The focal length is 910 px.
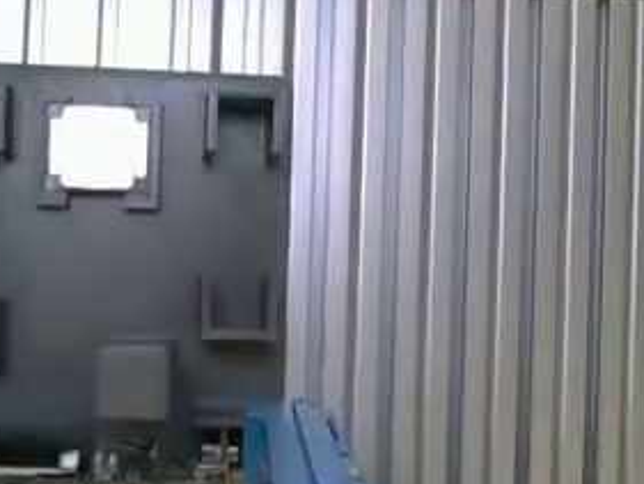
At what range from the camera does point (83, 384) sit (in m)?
0.46

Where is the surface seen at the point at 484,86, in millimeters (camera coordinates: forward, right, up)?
(512, 90, 87)

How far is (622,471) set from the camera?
52.2 cm

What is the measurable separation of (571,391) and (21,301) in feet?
1.00

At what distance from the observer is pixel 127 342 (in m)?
0.47

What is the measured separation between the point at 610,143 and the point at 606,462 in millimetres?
180

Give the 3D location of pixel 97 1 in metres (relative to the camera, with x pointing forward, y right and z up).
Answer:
(0.476, -0.120, 0.129)

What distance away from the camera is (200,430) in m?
0.44

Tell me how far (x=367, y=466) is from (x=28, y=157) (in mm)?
245

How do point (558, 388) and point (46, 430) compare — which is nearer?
point (46, 430)

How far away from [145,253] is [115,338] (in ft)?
0.15

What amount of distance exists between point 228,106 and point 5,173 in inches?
4.78

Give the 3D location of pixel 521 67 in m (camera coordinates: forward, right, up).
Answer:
(0.516, 0.111, 0.097)

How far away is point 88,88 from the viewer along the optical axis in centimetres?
46.6

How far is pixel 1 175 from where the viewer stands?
1.500 feet

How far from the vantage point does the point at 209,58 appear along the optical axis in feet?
1.59

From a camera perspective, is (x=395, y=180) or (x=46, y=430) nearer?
(x=46, y=430)

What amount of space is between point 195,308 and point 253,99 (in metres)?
0.11

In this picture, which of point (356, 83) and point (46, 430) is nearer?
point (46, 430)

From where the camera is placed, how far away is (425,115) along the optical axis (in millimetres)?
505

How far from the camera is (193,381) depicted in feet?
1.55
